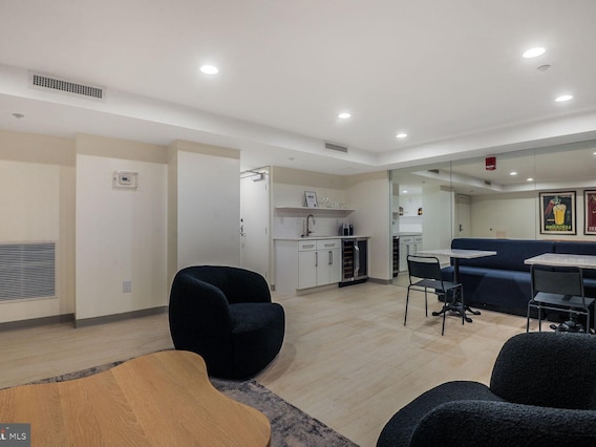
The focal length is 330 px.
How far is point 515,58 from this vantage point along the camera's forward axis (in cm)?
270

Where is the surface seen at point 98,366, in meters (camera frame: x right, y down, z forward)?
(-1.72, 1.23, 2.80)

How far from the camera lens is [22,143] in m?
3.82

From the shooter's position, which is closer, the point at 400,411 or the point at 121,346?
the point at 400,411

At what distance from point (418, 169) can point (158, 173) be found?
4485 mm

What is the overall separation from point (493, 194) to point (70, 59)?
575 centimetres

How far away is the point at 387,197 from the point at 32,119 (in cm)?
552

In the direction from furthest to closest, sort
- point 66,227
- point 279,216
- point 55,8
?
point 279,216 → point 66,227 → point 55,8

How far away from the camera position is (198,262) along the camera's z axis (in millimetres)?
4327

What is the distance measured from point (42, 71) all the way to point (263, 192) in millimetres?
3733

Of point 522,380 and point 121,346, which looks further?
point 121,346

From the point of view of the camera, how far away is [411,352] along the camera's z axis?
3.17 meters

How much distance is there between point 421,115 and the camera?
13.4 feet

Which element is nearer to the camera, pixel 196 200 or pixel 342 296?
pixel 196 200

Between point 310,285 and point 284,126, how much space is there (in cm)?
275

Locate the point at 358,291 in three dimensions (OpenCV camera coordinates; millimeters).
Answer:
(1092, 1226, 5960)

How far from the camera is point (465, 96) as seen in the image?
136 inches

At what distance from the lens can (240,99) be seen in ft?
11.5

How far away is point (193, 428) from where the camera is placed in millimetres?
1301

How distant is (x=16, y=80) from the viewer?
2781 millimetres

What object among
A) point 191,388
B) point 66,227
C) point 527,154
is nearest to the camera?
point 191,388

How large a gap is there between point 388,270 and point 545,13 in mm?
4936

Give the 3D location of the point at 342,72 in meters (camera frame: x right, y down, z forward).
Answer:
(0.40, -1.35, 2.95)
